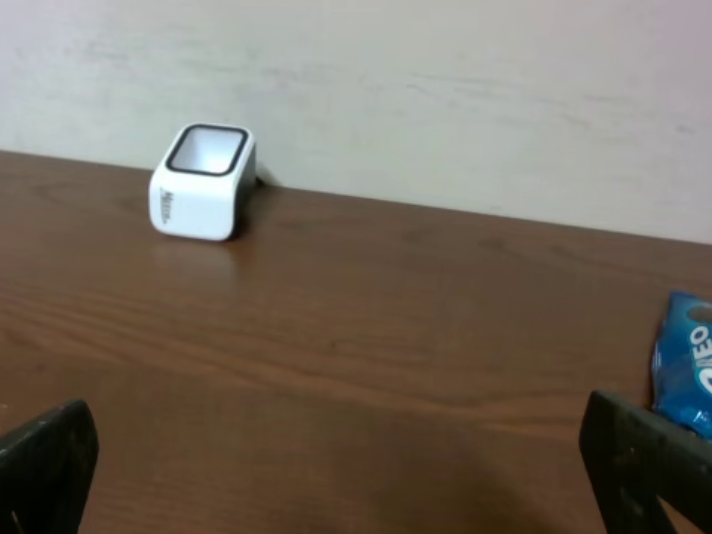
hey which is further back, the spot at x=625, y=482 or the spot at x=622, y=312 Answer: The spot at x=622, y=312 is more distant.
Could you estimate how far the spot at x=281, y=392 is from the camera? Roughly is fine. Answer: Somewhere near 33 centimetres.
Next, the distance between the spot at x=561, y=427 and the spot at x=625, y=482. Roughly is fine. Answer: ~26 centimetres
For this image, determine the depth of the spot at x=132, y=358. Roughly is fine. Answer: Its depth is about 34 centimetres.
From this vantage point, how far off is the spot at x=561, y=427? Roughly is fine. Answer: Depth: 33 centimetres.
